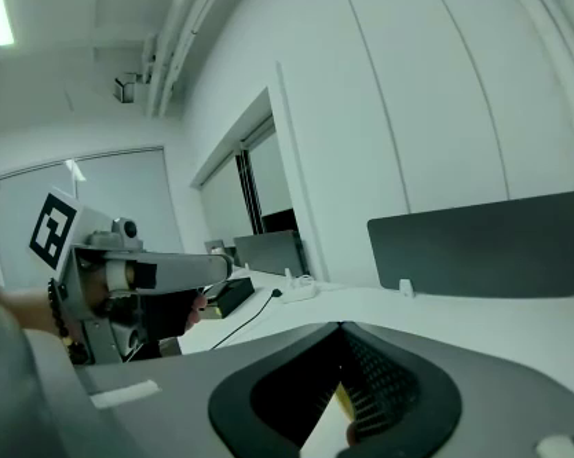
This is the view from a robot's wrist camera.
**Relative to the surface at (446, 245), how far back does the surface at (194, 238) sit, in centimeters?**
242.2cm

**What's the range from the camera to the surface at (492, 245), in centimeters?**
32.1cm

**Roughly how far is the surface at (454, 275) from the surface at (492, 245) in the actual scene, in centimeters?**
12.9cm

